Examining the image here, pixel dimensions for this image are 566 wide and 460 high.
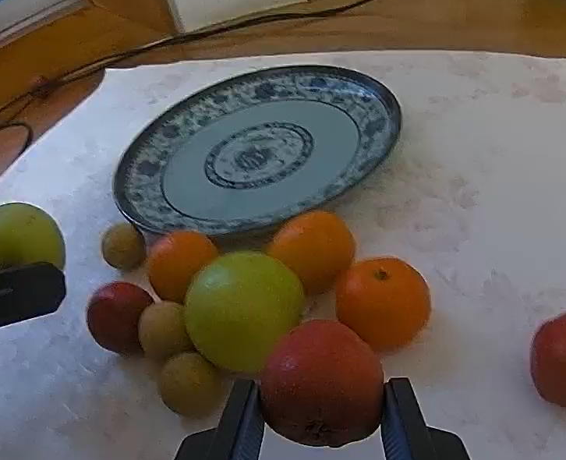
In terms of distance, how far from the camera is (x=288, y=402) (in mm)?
106

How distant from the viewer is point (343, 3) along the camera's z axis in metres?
0.52

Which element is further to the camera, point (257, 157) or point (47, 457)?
point (257, 157)

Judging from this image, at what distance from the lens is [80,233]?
0.29 m

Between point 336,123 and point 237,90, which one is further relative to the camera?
point 237,90

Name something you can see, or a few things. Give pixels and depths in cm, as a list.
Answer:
- green apple [244,309]: 16.4 cm
- plate [258,152]: 29.2 cm
- red fruit [118,316]: 19.4 cm

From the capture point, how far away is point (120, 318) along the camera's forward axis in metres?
0.19

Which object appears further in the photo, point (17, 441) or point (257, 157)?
point (257, 157)

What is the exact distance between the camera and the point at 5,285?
0.14 metres

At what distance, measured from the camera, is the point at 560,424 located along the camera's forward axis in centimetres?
13.6

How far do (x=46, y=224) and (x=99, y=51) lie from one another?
471mm

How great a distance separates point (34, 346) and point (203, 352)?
0.382 ft

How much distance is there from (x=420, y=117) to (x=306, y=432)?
233 mm

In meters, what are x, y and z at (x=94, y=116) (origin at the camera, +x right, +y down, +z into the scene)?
(-0.175, -0.107, 0.416)

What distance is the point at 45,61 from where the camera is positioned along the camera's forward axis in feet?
1.82

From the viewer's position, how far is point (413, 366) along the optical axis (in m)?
0.17

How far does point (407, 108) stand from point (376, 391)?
235mm

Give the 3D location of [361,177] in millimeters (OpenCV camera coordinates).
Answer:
(37, -25, 227)
